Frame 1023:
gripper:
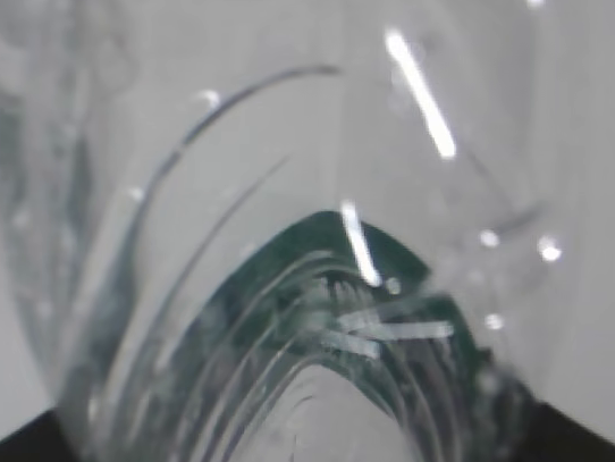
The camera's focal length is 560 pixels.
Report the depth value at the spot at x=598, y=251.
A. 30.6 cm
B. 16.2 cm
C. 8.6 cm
A.

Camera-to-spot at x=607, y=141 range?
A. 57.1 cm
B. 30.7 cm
B.

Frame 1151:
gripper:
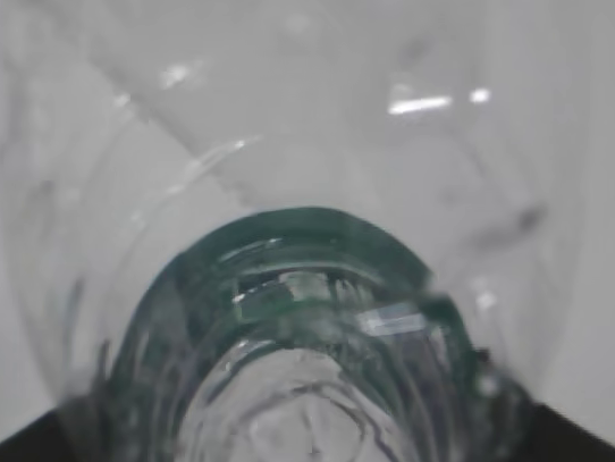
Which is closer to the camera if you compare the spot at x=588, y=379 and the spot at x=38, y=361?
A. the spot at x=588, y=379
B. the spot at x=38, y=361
B.

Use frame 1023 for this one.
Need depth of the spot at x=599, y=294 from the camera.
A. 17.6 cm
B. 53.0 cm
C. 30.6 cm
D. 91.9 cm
C.

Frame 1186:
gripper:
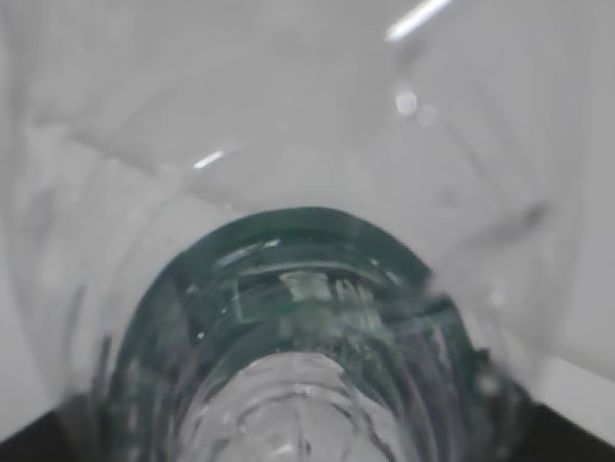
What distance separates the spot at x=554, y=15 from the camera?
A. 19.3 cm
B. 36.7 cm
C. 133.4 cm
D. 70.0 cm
B.

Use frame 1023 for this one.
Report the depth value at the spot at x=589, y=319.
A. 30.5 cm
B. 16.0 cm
A.

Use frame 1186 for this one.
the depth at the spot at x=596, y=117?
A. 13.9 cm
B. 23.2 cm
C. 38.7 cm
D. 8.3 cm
C.

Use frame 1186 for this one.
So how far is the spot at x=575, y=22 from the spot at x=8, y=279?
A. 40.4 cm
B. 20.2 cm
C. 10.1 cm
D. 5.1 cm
A.

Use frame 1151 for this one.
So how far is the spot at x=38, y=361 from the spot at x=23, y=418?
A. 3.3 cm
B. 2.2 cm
A.

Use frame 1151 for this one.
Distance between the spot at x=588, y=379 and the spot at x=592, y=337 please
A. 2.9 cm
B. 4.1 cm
B.

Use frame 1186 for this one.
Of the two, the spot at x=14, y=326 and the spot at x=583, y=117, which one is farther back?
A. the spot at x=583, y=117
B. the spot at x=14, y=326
A.

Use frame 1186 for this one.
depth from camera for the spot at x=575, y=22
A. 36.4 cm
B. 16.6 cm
A.

